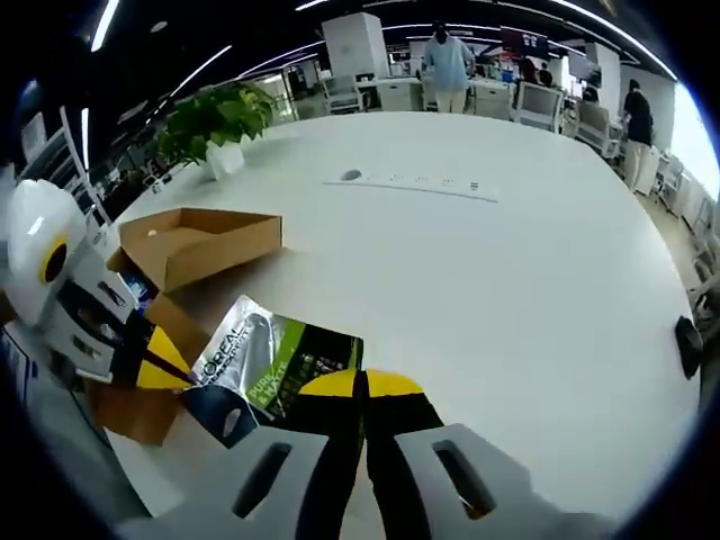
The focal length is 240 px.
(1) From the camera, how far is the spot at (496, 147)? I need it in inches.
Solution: The camera is 16.8 in from the spot at (496, 147).
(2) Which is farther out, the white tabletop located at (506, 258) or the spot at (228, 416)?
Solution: The more distant is the white tabletop located at (506, 258).
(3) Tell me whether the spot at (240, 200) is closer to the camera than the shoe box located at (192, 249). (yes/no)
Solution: no
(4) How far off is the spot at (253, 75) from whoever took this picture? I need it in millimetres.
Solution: Close to 4104 mm.
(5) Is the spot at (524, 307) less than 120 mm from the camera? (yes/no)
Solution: no
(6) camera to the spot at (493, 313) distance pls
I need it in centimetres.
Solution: 18.5 cm, roughly.
